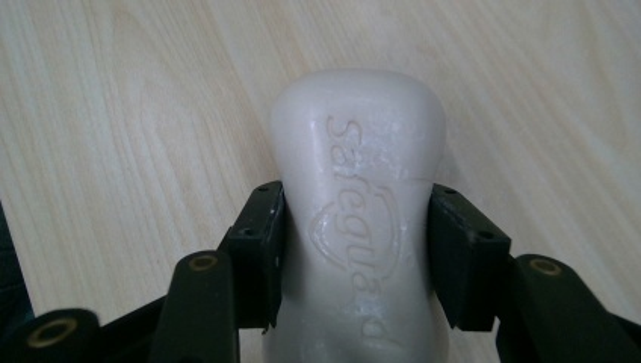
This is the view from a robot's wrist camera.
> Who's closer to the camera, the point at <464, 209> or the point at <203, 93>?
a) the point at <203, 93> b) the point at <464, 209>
b) the point at <464, 209>
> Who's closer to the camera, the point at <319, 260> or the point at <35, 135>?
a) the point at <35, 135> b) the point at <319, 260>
b) the point at <319, 260>
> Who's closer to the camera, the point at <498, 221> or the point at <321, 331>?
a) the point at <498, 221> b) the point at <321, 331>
b) the point at <321, 331>
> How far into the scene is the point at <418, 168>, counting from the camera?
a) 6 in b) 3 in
b) 3 in
